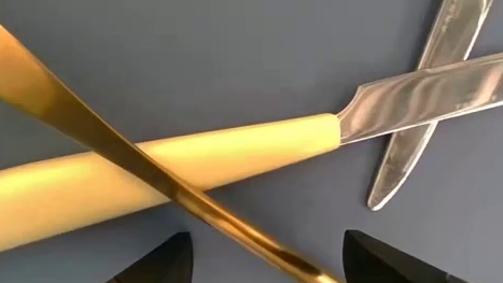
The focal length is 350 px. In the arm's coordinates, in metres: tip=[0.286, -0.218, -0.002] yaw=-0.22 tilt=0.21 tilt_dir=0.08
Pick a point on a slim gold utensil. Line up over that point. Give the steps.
Slim gold utensil: pixel (206, 215)
Spot straight below the gripper: (264, 252)
Error right in the image ≈ -0.018 m
Error up in the image ≈ 0.016 m
Image right, in the arm's axes = (cos(yaw), sin(yaw)) = (cos(-0.22), sin(-0.22)) = (0.976, -0.218)
Image up, in the arm's axes = (-sin(yaw), cos(yaw)) = (0.218, 0.976)
Move = error right · image right + error up · image up = -0.018 · (0.976, -0.218) + 0.016 · (0.218, 0.976) = (-0.014, 0.020) m
New position = tip + move = (0.286, -0.218) + (-0.014, 0.020) = (0.272, -0.198) m
Distance to move = √((-0.014)² + 0.020²) = 0.024 m
Already lined up (within 0.02 m)? 0.024 ≥ 0.02, so no
